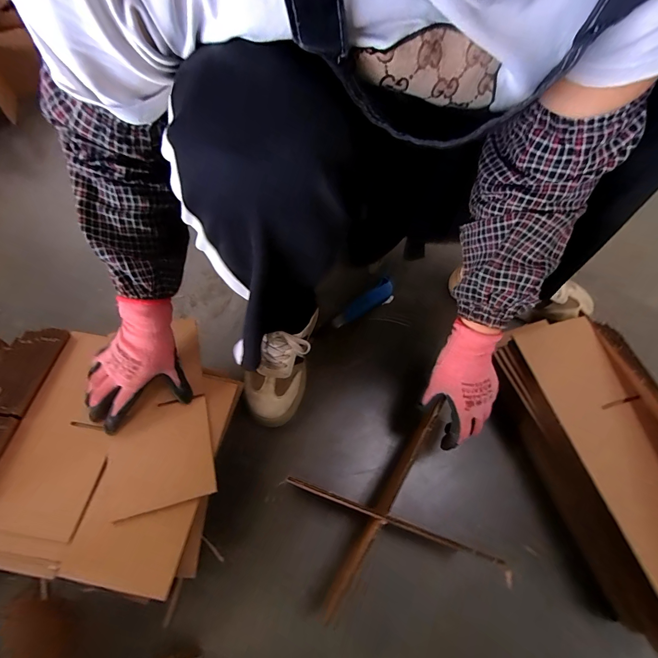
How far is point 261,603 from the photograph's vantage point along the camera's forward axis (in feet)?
1.420

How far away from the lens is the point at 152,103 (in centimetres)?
25.6

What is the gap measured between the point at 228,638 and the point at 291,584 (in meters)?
0.094

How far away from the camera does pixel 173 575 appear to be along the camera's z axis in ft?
1.222

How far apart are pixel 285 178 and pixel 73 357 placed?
0.474 m

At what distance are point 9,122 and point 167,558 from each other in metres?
1.096

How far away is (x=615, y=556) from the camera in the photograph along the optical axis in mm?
409

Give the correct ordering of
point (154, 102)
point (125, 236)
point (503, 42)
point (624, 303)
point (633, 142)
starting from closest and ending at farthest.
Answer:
point (503, 42) → point (154, 102) → point (633, 142) → point (125, 236) → point (624, 303)

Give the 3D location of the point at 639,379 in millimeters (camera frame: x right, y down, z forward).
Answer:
(409, 67, 445)

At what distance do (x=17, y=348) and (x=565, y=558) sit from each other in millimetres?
810

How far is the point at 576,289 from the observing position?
0.614m

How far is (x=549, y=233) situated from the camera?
13.51 inches

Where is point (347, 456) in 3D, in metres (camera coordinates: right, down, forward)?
(0.030, 0.206, 0.538)

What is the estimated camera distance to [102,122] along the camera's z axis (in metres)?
0.292

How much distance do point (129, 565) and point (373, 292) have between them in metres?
0.529

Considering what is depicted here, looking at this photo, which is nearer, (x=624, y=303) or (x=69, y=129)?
(x=69, y=129)

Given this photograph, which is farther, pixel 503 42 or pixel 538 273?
pixel 538 273

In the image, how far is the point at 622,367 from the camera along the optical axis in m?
0.466

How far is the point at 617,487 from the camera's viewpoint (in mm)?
405

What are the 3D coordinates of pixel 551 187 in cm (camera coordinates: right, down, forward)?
(21.0, -13.4, 32.2)

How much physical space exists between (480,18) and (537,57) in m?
0.059

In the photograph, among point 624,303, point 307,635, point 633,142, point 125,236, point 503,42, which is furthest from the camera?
point 624,303

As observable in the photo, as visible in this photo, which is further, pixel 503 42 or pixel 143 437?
pixel 143 437
